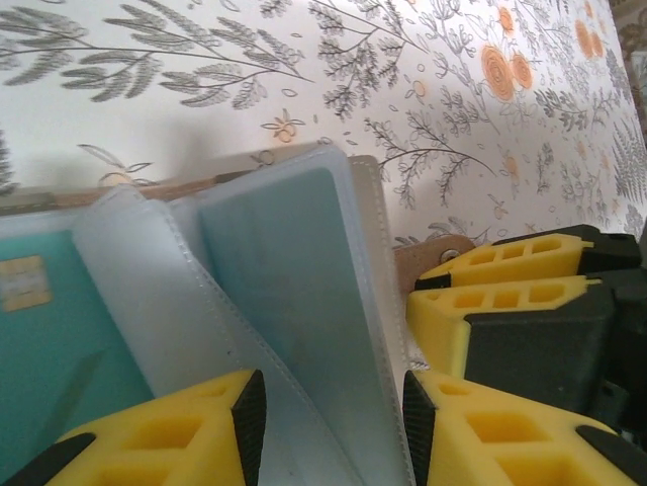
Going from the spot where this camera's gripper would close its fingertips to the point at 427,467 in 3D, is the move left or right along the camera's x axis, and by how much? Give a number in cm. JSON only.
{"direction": "right", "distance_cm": 1.7}

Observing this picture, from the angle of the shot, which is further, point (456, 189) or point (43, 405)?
point (456, 189)

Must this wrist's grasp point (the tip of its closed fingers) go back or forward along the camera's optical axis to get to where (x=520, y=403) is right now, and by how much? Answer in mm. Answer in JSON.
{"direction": "back", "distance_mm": 24}

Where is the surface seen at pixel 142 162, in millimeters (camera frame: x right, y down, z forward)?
(-55, -24, 117)

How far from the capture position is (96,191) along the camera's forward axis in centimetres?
10.8

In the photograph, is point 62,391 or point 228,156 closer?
point 62,391

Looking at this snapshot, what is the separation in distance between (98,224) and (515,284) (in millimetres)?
124

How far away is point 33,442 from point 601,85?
1.729 feet

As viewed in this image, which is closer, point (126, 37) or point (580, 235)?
point (126, 37)

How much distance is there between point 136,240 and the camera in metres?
0.087

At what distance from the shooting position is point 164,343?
0.092 m

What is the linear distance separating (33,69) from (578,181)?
36.8 cm

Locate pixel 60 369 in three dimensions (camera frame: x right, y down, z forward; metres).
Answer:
(-0.059, 0.028, 0.086)

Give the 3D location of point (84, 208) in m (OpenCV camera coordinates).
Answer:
(-0.065, -0.010, 0.105)

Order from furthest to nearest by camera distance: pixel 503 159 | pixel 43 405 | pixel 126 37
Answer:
pixel 503 159, pixel 126 37, pixel 43 405

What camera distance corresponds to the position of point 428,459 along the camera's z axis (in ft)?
0.241

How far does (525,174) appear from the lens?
0.886 feet

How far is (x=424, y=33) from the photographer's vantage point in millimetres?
220

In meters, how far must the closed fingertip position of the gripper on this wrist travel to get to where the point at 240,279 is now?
0.038

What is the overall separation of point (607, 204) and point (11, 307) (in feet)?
1.437

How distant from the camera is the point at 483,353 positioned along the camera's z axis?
0.121 metres

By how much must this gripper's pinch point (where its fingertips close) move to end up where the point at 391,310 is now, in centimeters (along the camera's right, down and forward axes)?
(2.2, -1.0, 5.1)

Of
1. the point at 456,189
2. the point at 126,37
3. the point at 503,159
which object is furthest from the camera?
the point at 503,159

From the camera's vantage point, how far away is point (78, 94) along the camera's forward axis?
10.9 centimetres

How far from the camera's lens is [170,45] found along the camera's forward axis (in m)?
0.127

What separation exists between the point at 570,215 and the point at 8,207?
13.55 inches

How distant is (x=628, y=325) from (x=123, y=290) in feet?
0.425
